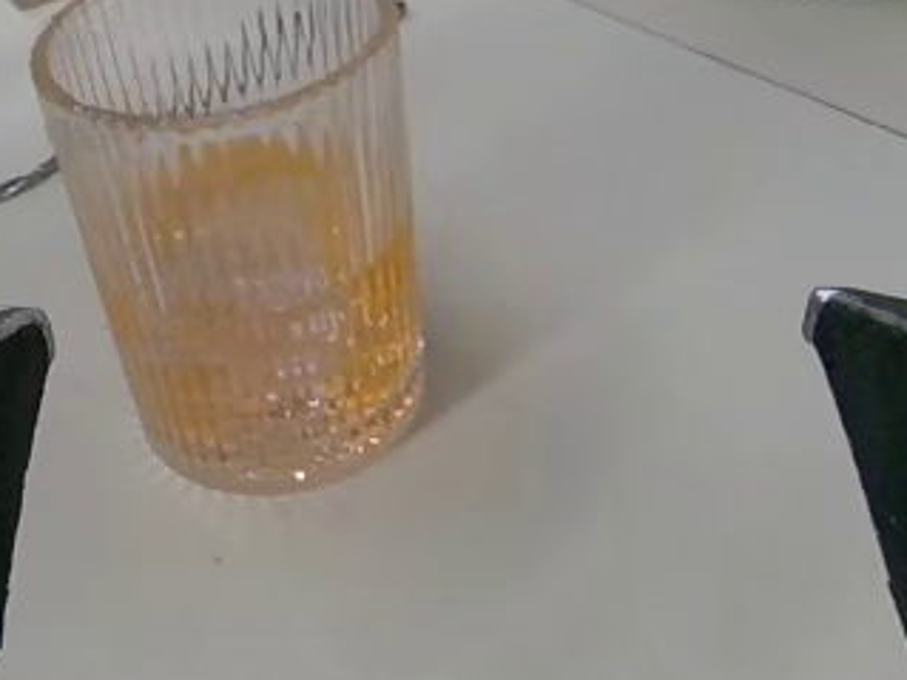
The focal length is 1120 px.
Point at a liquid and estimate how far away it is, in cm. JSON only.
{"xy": [271, 340], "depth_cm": 20.8}
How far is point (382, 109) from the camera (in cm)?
19.4
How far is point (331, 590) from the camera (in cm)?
21.2
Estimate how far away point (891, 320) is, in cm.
9.1
